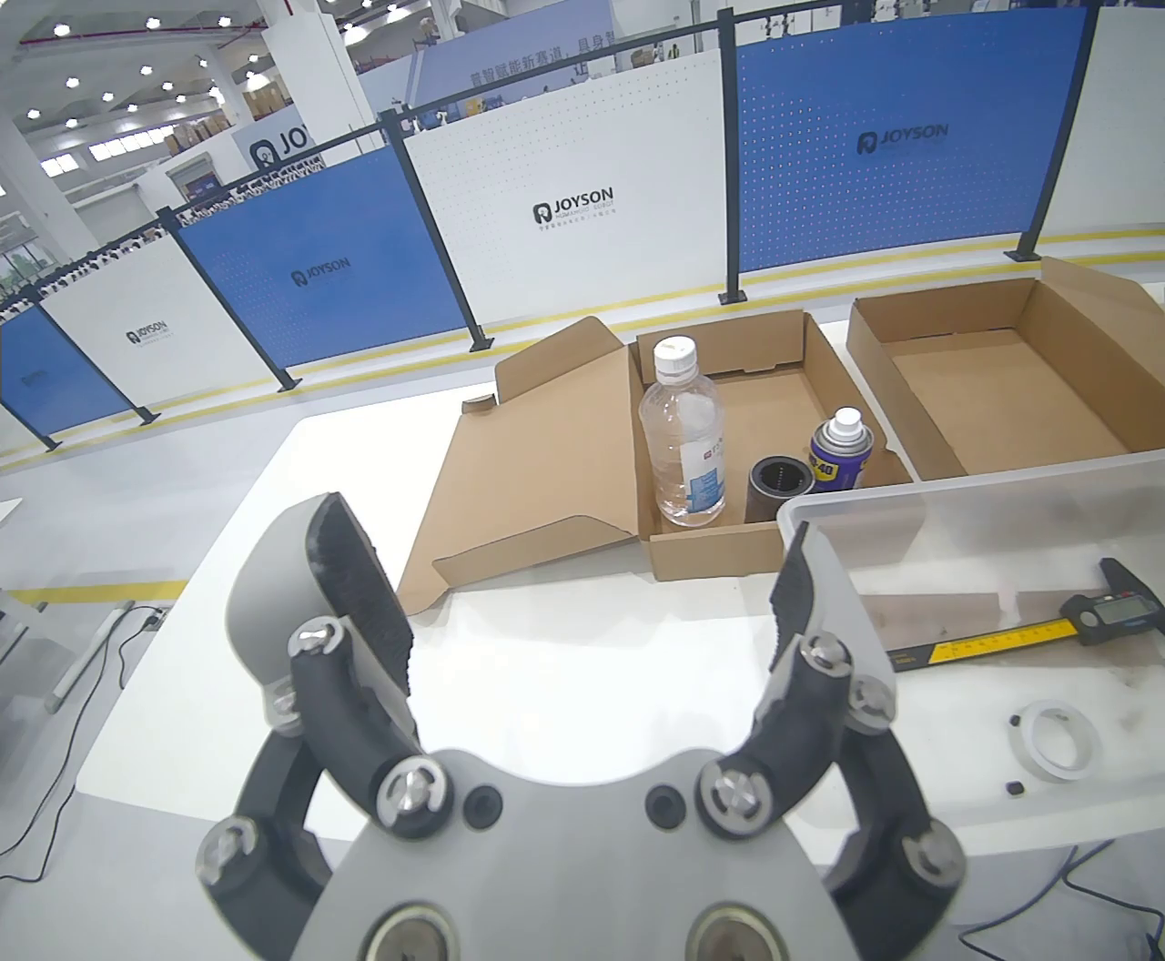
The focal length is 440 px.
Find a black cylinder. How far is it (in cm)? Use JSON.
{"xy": [774, 479], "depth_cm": 37.3}
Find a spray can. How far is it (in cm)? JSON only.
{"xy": [843, 441], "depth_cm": 32.9}
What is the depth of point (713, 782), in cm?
5.9
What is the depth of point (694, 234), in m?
2.195
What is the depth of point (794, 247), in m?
2.194
